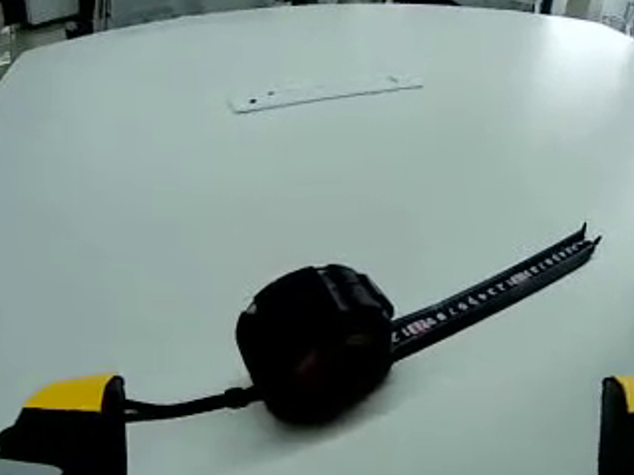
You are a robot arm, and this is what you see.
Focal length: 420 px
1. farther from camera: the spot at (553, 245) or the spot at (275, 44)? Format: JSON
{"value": "spot at (275, 44)"}
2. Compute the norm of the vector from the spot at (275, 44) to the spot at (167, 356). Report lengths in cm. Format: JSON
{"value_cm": 65}
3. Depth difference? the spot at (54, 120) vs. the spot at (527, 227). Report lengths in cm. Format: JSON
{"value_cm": 14}
